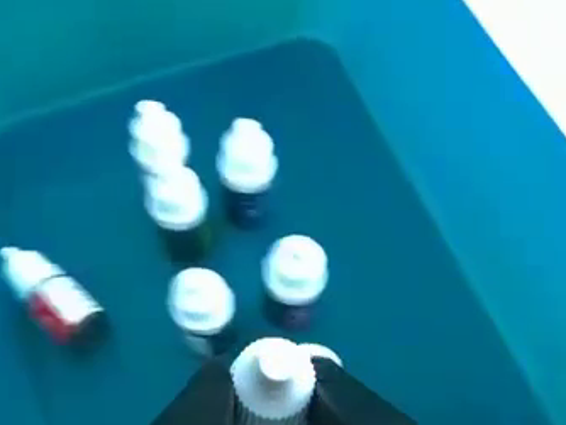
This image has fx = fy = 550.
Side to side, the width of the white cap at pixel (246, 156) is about 2.0 centimetres.
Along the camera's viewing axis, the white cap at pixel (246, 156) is 18.2 centimetres out.
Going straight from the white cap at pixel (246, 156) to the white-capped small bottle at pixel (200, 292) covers 5.1 centimetres.
